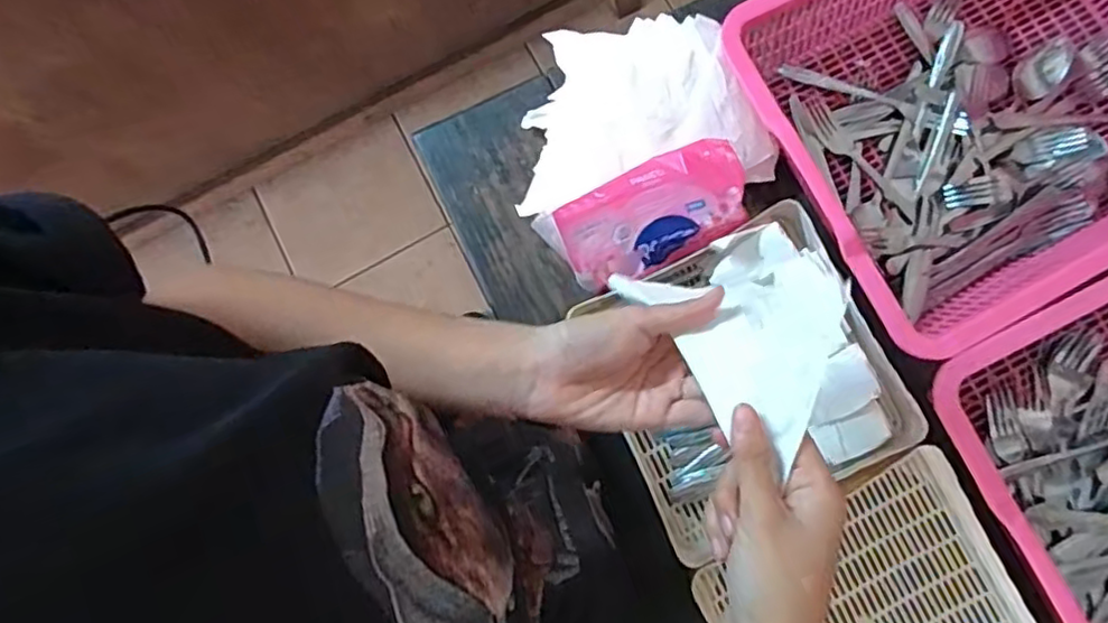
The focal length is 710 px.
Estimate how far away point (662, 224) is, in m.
0.55
